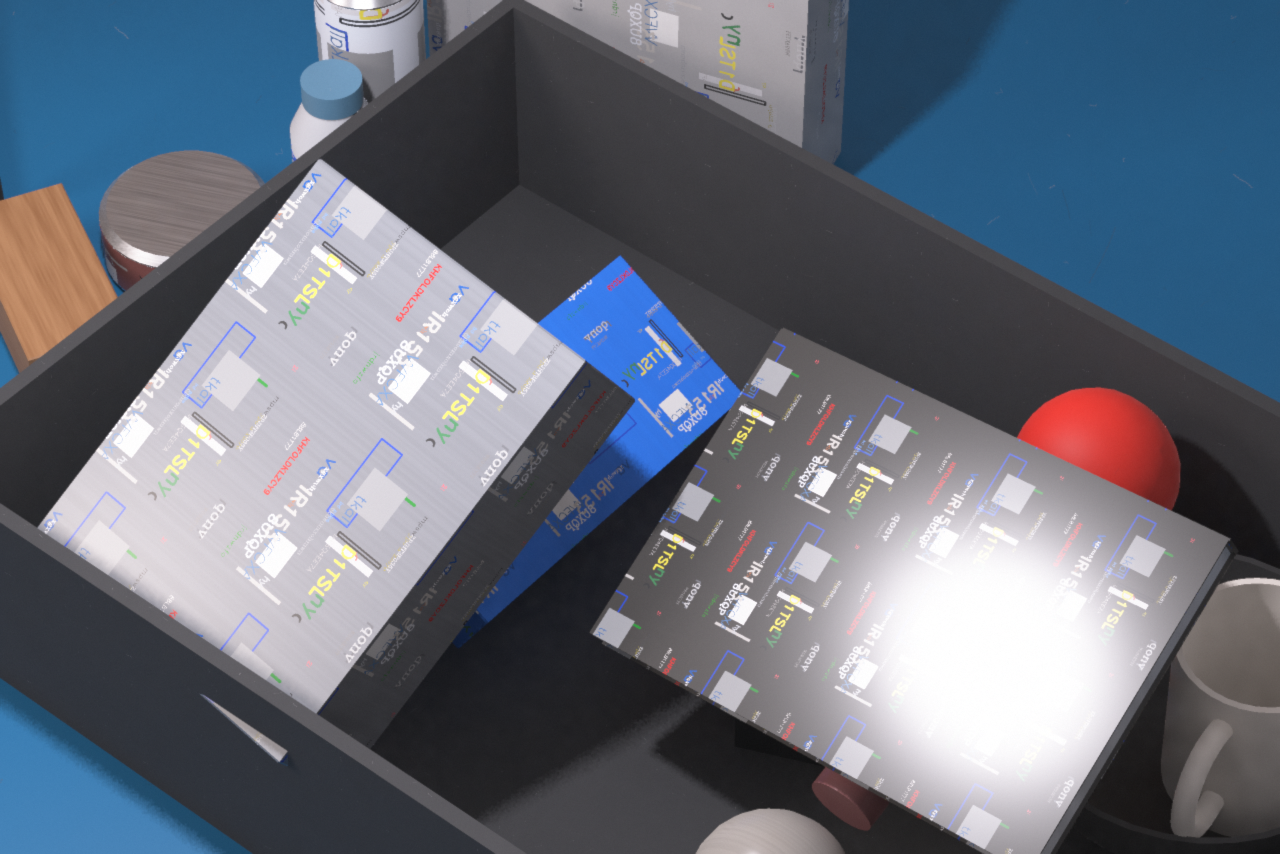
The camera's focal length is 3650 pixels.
**Give me the depth of the book at [914, 598].
1: 1.50 m
2: 2.55 m**
1

**The block at [46, 273] is how far from the camera?
1: 1.05 m
2: 1.76 m
3: 0.63 m**
2

**i need the depth for the box at [339, 459]
1: 0.70 m
2: 1.52 m
3: 3.26 m**
2

**So how far away from us is the mug at [1222, 733] in this picture?
1: 2.81 m
2: 1.48 m
3: 0.78 m
4: 5.33 m**
2

**Roughly how far is the block at [46, 273] from the spot at pixel [887, 297] in the actual scene?
1: 0.41 m
2: 0.60 m**
1

**What's the distance to the spot at pixel [445, 762] from the camera position?
1: 1.60 m
2: 1.04 m
3: 0.67 m**
1

**Which one is deeper in the image, the spot at pixel [361, 836] or the spot at pixel [991, 29]?
1: the spot at pixel [991, 29]
2: the spot at pixel [361, 836]**
1

**The spot at pixel [440, 239] is how far from the camera?
1: 1.82 m
2: 3.95 m**
1

